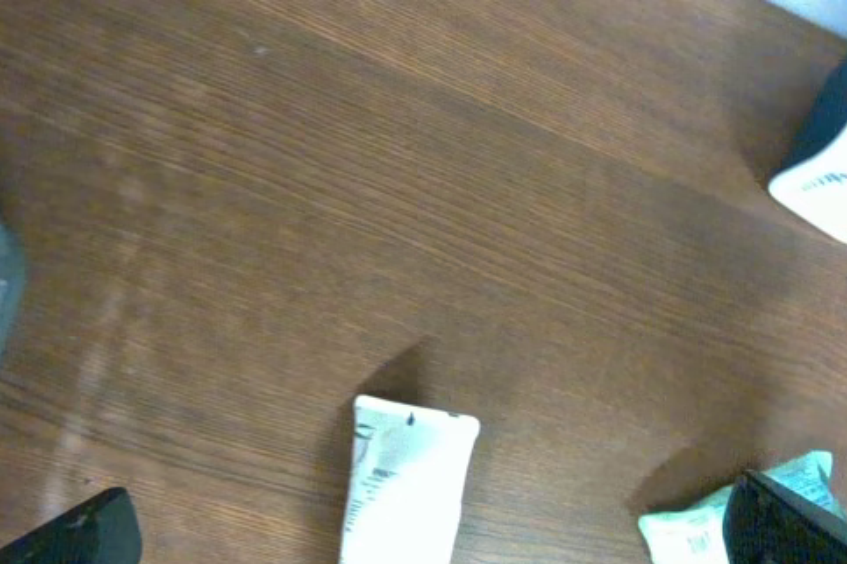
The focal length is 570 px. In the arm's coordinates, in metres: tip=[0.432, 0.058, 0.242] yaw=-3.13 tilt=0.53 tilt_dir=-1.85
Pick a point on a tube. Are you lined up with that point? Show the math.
Tube: at (414, 440)
Spot straight below the gripper: (346, 391)
Gap right in the image ≈ 0.037 m
Gap up in the image ≈ -0.024 m
Image right, in the arm's axes = (cos(yaw), sin(yaw)) = (cos(-3.13), sin(-3.13)) = (-1.000, -0.012)
Image up, in the arm's axes = (-sin(yaw), cos(yaw)) = (0.012, -1.000)
Move = gap right × image right + gap up × image up = 0.037 × (-1.000, -0.012) + (-0.024) × (0.012, -1.000) = (-0.037, 0.024) m
New position = tip + move = (0.432, 0.058) + (-0.037, 0.024) = (0.395, 0.082) m
Distance to move = √((-0.037)² + 0.024²) = 0.044 m
Lined up (within 0.02 m)? 0.044 ≥ 0.02, so no
